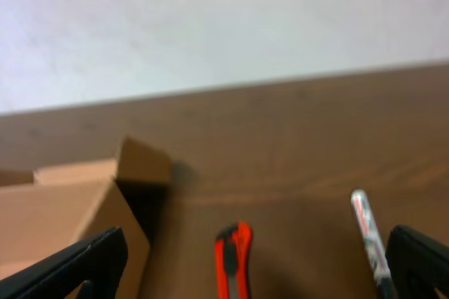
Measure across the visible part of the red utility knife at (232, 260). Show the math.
Physical span ≈ 3.0 cm
Edges: (216, 260), (247, 260)
Span in pixels = 247 - 216 = 31 px
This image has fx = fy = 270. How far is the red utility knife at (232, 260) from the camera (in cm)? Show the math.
Distance from the camera = focal length * physical span / span in pixels = 270 * 3.0 / 31 = 26.1 cm
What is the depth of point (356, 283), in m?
0.233
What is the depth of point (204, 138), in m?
0.449
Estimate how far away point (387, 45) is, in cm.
56.8
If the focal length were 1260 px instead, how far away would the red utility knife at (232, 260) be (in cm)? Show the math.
Distance from the camera = focal length * physical span / span in pixels = 1260 * 3.0 / 31 = 121.9 cm
